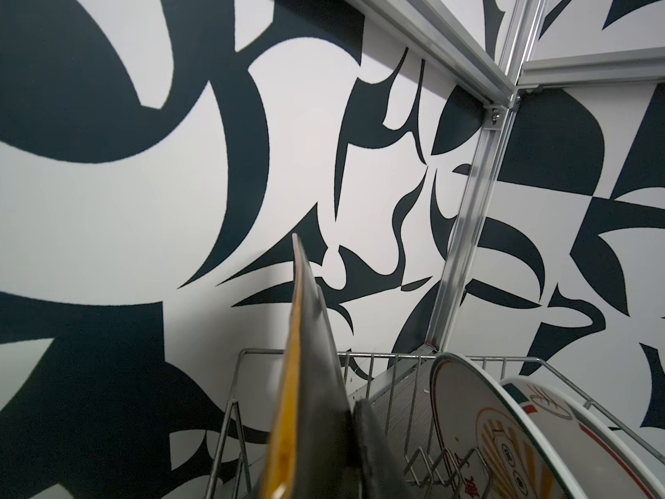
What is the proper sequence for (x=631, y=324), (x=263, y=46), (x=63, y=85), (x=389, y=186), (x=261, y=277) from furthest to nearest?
(x=631, y=324)
(x=389, y=186)
(x=261, y=277)
(x=263, y=46)
(x=63, y=85)

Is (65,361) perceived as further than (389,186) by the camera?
No

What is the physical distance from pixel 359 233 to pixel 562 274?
342mm

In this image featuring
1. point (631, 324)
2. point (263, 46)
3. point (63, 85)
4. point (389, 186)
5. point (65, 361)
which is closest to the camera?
point (63, 85)

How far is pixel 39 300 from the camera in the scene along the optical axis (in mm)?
151

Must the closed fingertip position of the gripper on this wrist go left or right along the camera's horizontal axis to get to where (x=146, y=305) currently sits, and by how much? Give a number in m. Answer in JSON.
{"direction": "left", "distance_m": 0.125}

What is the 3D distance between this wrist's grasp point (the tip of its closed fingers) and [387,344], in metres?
0.383

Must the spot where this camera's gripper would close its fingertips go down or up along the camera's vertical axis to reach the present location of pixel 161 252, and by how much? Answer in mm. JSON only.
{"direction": "up", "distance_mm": 50}

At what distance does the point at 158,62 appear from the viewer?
158 mm

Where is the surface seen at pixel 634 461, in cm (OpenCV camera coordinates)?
(14.4, 9.4, 13.2)

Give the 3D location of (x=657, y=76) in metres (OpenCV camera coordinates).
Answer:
(0.387, -0.193, 0.339)

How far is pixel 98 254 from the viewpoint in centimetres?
16.4

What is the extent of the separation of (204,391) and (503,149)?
533 millimetres

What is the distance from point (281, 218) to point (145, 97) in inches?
4.77

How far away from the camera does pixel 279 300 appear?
0.272m

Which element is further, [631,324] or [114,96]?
[631,324]

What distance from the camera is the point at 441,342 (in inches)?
21.74

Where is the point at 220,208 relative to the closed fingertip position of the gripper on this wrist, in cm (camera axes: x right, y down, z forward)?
(-8.2, -8.0, 11.4)

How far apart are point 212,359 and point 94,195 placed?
143 mm

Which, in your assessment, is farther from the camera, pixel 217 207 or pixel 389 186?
pixel 389 186

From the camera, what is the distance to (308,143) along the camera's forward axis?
0.245 m

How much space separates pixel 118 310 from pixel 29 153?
0.092 m

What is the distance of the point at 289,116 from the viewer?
22.5 cm

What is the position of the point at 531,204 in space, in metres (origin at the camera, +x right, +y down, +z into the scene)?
(0.321, -0.067, 0.453)

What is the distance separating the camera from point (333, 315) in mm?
338

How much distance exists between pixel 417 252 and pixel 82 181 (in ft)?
1.321

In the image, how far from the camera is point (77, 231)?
15.4 cm
